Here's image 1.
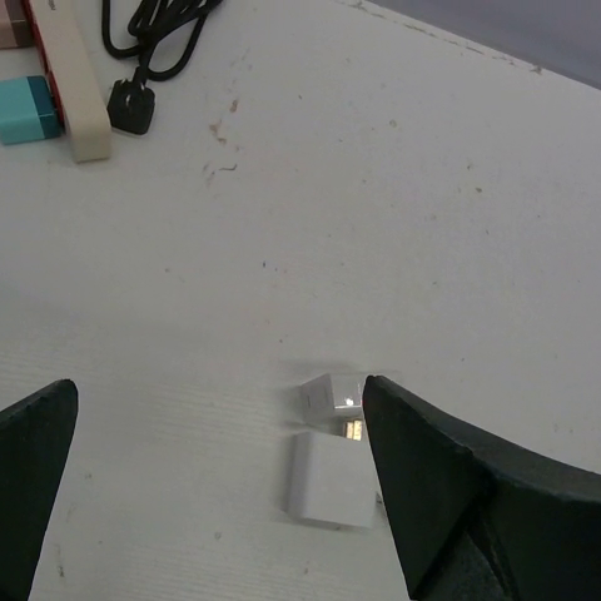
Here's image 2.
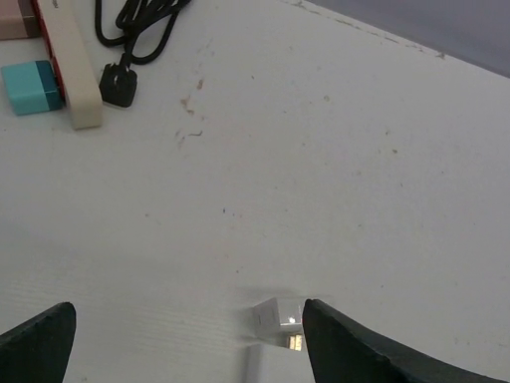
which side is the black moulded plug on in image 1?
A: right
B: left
B
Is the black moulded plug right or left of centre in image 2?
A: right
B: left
B
